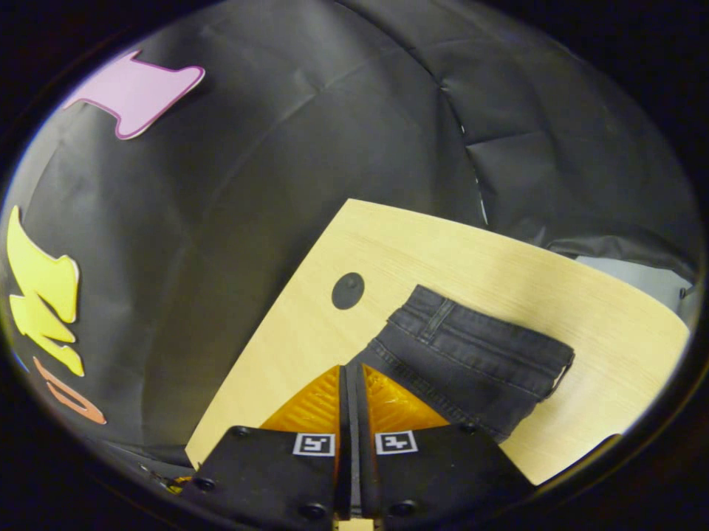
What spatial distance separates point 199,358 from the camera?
1.175 ft

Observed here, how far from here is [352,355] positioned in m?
0.25

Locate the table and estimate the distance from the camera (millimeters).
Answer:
[463,258], 221 millimeters

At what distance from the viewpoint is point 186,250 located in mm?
292

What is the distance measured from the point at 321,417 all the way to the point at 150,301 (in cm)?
36.3

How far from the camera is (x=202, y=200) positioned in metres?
0.28

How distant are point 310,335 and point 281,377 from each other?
0.09 meters

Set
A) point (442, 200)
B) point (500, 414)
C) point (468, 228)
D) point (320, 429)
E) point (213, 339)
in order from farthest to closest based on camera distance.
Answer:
1. point (442, 200)
2. point (213, 339)
3. point (468, 228)
4. point (500, 414)
5. point (320, 429)

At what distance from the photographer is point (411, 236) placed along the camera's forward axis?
282mm

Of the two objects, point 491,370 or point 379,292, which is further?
point 379,292

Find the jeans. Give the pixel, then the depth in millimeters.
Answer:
(473, 358), 152 millimeters

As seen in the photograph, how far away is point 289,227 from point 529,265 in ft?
1.18

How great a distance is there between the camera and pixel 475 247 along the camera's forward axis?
21.6cm

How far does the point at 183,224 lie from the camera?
27.7 cm

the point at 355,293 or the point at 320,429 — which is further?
the point at 355,293

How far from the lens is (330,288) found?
33.1cm

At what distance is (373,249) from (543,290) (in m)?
0.21

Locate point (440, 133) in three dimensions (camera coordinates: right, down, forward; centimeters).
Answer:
(19.9, -34.2, 44.4)

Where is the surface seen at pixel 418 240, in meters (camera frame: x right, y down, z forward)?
(0.075, -0.033, 0.271)
